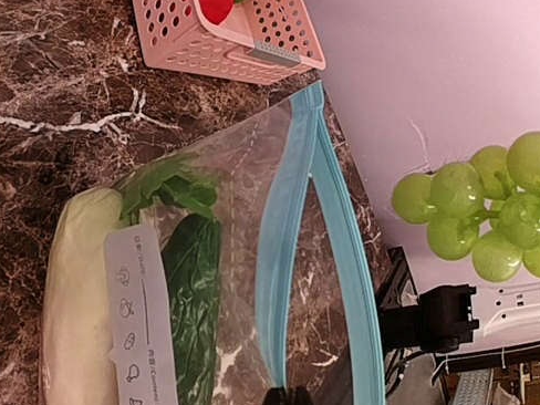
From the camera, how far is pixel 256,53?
The depth is 0.322 m.
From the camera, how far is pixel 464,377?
The depth is 0.760 m.
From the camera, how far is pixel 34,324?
The depth is 0.190 m.
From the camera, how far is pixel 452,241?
The depth is 0.105 m.
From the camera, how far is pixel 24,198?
The depth is 0.205 m.
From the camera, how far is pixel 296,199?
The depth is 0.118 m.
